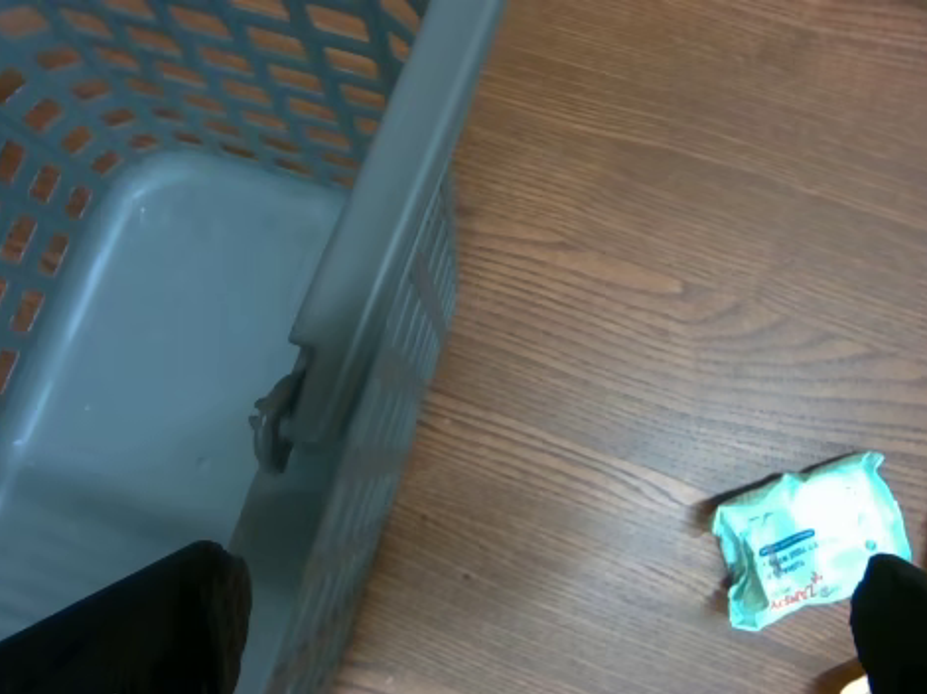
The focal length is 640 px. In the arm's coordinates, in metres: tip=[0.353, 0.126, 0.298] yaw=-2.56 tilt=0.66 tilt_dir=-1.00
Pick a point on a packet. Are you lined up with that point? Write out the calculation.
Packet: pixel (803, 531)
Where the gripper would land if it went straight down: (536, 511)
Error right in the image ≈ 0.153 m
Error up in the image ≈ -0.009 m
Image right, in the arm's axes = (cos(yaw), sin(yaw)) = (cos(-2.56), sin(-2.56)) = (-0.836, -0.549)
Image up, in the arm's axes = (-sin(yaw), cos(yaw)) = (0.549, -0.836)
Move = error right · image right + error up · image up = 0.153 · (-0.836, -0.549) + (-0.009) · (0.549, -0.836) = (-0.133, -0.076) m
New position = tip + move = (0.353, 0.126) + (-0.133, -0.076) = (0.220, 0.050) m
Length of the move = √((-0.133)² + (-0.076)²) = 0.153 m
Lined up (within 0.02 m)? 0.153 ≥ 0.02, so no
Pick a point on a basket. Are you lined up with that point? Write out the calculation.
Basket: pixel (184, 257)
Where the gripper would land if it went straight down: (536, 511)
Error right in the image ≈ -0.221 m
Error up in the image ≈ 0.152 m
Image right, in the arm's axes = (cos(yaw), sin(yaw)) = (cos(-2.56), sin(-2.56)) = (-0.836, -0.549)
Image up, in the arm's axes = (-sin(yaw), cos(yaw)) = (0.549, -0.836)
Move = error right · image right + error up · image up = -0.221 · (-0.836, -0.549) + 0.152 · (0.549, -0.836) = (0.268, -0.006) m
New position = tip + move = (0.353, 0.126) + (0.268, -0.006) = (0.621, 0.120) m
Length of the move = √(0.268² + (-0.006)²) = 0.268 m
Lined up (within 0.02 m)? 0.268 ≥ 0.02, so no
